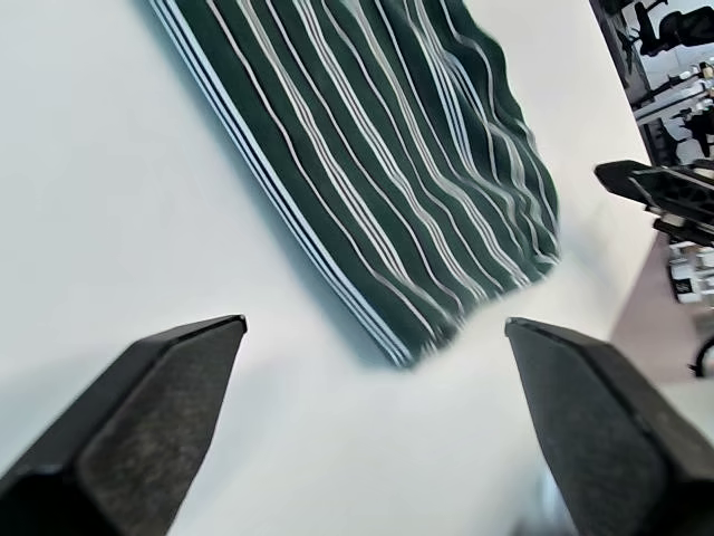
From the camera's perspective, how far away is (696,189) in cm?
25.4

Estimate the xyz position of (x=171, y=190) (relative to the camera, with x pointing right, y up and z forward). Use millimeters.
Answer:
(-74, 38, 129)

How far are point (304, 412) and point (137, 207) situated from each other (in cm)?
10.3

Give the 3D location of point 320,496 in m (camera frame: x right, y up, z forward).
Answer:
(-0.019, -0.090, 0.147)

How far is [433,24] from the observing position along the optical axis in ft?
0.877

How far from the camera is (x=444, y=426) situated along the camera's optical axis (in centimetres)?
19.8

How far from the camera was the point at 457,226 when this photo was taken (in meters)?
0.232

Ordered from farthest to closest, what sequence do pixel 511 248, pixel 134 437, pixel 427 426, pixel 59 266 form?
pixel 511 248
pixel 427 426
pixel 59 266
pixel 134 437

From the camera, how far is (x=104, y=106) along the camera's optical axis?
0.397 ft

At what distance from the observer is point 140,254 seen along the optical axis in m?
0.120

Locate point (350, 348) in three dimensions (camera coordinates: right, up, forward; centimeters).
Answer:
(-0.7, -2.9, 16.6)

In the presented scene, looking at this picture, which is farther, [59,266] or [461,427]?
[461,427]

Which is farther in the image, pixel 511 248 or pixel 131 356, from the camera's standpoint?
pixel 511 248

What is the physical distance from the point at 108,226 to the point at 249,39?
0.350 feet

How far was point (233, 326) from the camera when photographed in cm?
8.9

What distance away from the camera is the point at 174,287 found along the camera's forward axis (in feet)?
0.409

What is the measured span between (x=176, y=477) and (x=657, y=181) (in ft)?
1.157

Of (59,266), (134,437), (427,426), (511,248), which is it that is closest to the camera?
(134,437)

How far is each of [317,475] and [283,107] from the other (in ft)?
0.555

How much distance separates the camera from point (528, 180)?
30.3cm

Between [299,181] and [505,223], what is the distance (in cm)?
17.7

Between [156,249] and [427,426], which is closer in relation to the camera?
[156,249]

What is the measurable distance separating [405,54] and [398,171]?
9.5 cm
